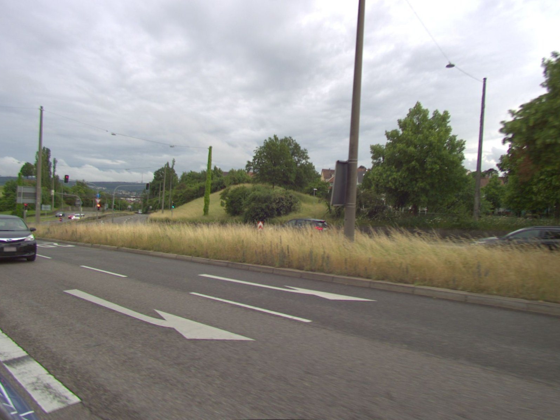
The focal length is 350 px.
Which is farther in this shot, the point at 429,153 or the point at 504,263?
the point at 429,153

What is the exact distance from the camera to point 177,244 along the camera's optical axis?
14.2 m

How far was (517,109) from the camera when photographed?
7.56 m

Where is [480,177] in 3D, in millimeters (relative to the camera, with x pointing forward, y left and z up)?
(28283, -16078, 2522)

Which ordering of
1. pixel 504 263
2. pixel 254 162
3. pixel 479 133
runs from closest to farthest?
pixel 504 263
pixel 479 133
pixel 254 162

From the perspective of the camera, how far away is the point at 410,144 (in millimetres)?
29620

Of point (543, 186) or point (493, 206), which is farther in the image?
point (493, 206)

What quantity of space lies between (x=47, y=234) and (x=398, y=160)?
2850 cm

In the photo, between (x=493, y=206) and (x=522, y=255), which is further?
(x=493, y=206)

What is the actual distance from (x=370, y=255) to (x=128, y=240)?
12.2 metres

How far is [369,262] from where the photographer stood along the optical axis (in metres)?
8.86

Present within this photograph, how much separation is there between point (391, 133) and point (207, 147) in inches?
1125

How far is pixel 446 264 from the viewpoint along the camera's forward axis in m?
8.34

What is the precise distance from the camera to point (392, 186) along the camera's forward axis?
28692 millimetres

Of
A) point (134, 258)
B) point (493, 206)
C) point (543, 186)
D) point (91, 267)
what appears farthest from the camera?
point (493, 206)

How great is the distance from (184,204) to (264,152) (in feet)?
78.9

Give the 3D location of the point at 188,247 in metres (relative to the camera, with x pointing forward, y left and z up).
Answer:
(13.61, 3.58, -1.44)

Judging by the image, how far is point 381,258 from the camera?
30.0 ft

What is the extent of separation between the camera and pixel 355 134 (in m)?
12.6

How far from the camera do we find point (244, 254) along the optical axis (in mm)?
11376

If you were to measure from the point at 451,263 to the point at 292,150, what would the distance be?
5922cm

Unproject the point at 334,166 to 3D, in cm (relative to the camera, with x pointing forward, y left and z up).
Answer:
(1223, -191, 147)

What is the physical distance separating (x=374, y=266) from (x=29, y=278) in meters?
8.31
